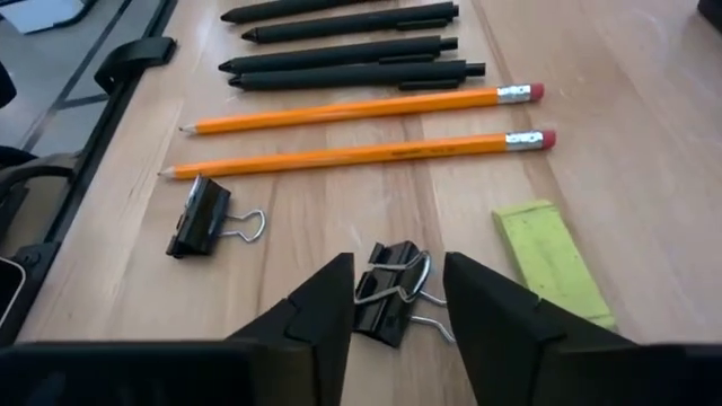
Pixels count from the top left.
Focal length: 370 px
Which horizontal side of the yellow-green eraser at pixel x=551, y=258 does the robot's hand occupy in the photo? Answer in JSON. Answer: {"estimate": "left"}
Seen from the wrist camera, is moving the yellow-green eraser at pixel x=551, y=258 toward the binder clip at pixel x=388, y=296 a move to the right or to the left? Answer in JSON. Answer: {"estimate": "left"}
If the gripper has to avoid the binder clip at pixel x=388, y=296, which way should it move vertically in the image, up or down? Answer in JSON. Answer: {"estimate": "up"}
